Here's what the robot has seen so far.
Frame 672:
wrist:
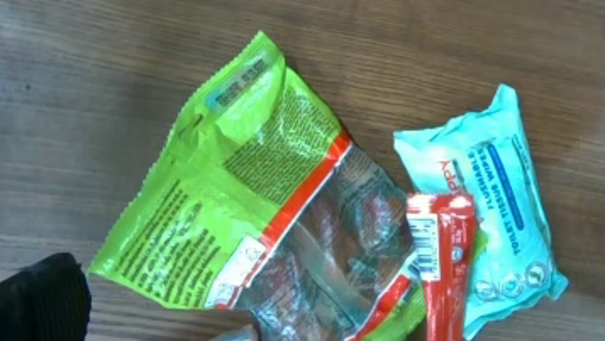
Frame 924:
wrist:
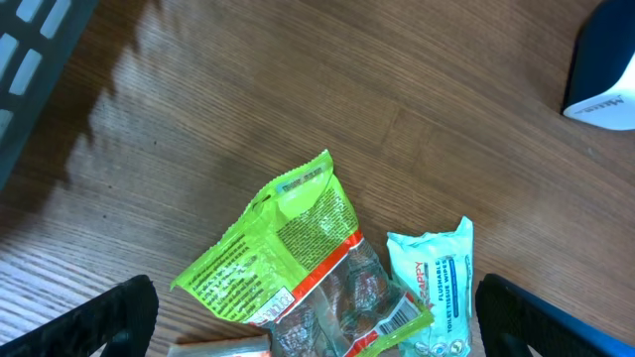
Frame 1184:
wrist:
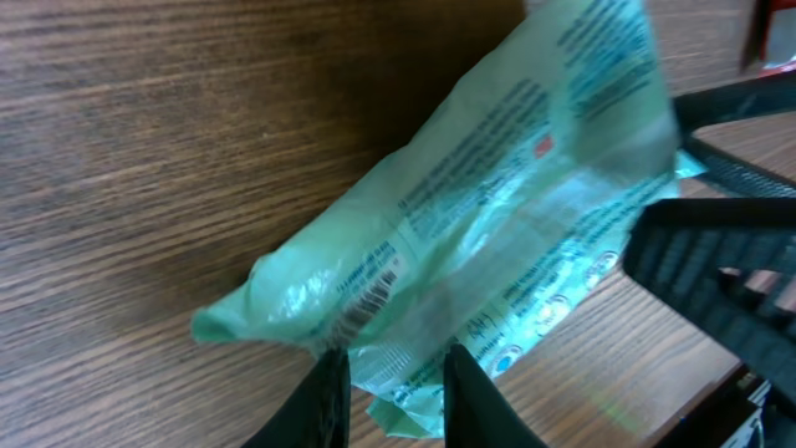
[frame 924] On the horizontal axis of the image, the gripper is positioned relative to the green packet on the right.
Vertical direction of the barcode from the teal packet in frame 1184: down
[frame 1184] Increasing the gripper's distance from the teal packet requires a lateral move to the left.
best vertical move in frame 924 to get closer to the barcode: down
